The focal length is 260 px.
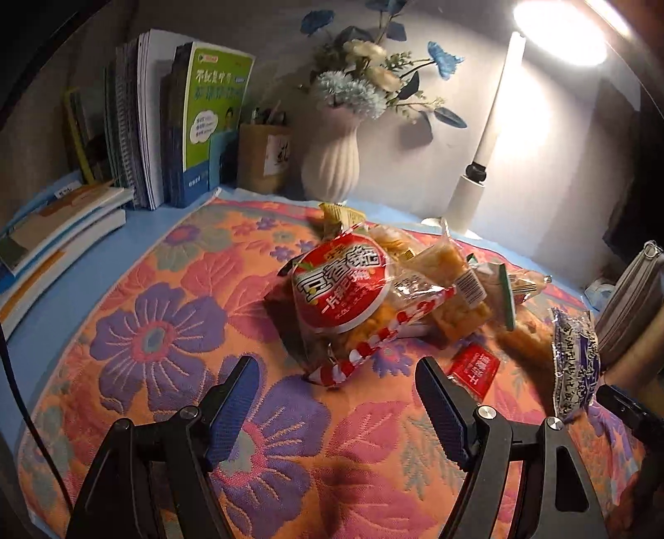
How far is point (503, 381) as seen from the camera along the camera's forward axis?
7.14 inches

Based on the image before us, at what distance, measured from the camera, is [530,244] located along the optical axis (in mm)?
444

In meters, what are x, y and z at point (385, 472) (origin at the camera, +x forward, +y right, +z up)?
(0.118, 0.030, -0.104)

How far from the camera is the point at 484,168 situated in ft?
1.066

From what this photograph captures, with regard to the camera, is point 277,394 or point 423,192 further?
point 423,192

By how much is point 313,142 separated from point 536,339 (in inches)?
15.65

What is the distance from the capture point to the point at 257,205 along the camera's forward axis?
1.057 feet

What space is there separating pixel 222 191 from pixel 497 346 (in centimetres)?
40.9

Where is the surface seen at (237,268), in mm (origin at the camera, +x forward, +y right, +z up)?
(224, -88, 21)

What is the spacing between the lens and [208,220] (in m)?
0.278

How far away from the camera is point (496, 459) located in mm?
47

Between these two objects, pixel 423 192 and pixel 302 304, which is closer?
pixel 302 304

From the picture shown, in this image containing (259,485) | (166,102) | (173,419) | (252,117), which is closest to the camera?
(173,419)

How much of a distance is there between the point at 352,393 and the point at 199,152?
15.26 inches

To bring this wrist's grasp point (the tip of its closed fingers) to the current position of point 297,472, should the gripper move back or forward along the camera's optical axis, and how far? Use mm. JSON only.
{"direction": "back", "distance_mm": 20}

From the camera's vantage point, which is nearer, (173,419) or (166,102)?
(173,419)

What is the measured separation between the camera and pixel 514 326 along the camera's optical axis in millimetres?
185

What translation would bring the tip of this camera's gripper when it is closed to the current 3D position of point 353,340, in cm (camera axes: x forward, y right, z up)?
(1.4, 1.2, 0.7)

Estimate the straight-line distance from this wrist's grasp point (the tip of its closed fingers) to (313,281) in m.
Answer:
0.054

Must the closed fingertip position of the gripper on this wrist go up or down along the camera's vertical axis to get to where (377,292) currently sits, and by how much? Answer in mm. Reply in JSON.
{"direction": "up", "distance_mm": 34}

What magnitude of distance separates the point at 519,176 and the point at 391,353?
0.461 meters

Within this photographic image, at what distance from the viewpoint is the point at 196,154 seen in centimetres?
30.8

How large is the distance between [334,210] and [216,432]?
0.262 metres

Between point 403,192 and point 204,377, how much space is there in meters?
0.446

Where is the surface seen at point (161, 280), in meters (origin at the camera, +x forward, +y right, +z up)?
(0.189, -0.151, 0.010)

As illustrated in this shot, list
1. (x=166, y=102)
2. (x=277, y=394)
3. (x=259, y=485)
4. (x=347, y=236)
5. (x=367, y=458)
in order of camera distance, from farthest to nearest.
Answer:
1. (x=166, y=102)
2. (x=347, y=236)
3. (x=277, y=394)
4. (x=367, y=458)
5. (x=259, y=485)

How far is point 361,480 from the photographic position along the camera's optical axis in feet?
0.369
